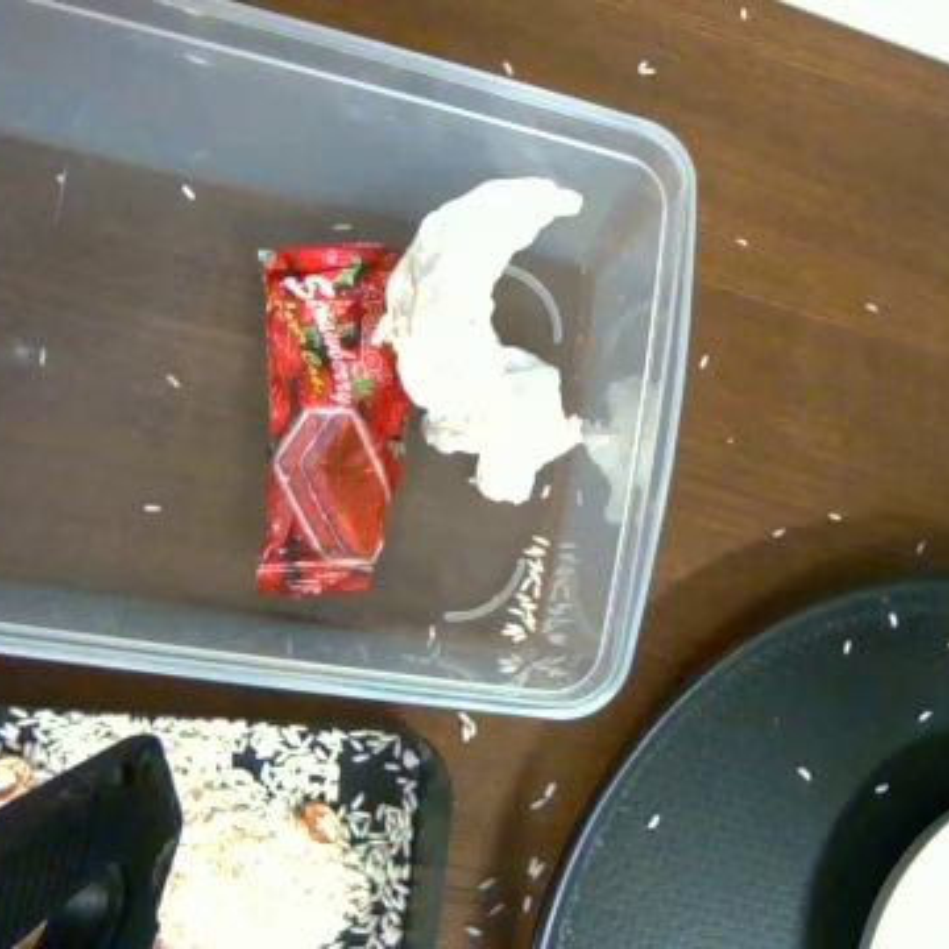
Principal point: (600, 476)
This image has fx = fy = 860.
**Question:** How far is the white tissue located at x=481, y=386 from the fingertips along the camera's axes (x right, y down, z forward)? Express x, y, z in mm as the signed offset from the fingertips to it.
**Answer:** (-43, -68, 230)

**Question:** Quick one: the red wrapper relative to the gripper fingertips, in mm, axes x right, y down, z forward?
**Answer:** (-99, -68, 230)

